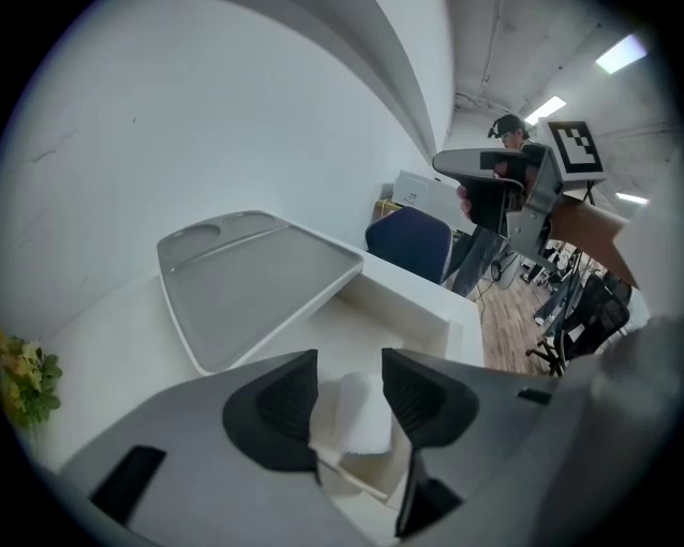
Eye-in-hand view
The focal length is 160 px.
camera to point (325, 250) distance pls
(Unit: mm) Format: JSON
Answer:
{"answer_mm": 211}
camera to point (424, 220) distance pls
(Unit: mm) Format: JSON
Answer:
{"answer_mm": 672}
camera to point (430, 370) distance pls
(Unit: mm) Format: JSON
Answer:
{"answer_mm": 60}
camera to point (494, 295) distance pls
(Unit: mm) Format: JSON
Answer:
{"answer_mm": 2002}
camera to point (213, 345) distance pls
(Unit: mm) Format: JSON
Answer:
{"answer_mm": 89}
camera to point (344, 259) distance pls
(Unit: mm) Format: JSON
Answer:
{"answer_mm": 201}
